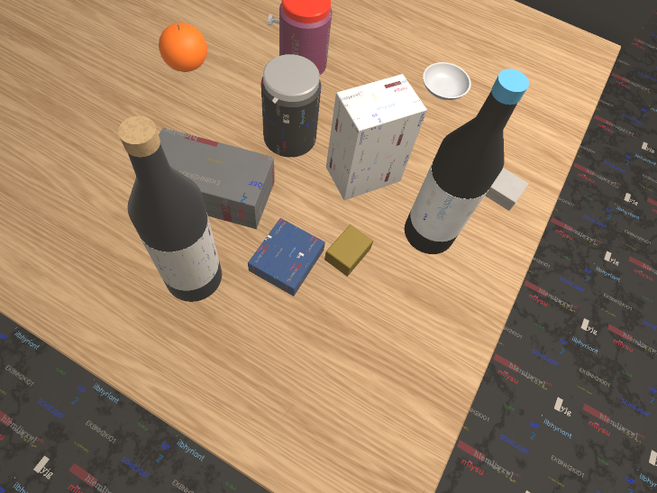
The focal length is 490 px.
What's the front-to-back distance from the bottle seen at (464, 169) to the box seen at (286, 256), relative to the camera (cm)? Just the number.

11.9

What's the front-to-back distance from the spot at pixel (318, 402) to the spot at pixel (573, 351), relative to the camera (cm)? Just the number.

84.9

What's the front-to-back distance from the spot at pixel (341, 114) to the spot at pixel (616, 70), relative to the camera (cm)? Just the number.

139.0

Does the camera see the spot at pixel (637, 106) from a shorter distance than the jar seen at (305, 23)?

nope

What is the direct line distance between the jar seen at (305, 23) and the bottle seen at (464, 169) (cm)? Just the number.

37.6

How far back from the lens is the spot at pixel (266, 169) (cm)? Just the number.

68.6

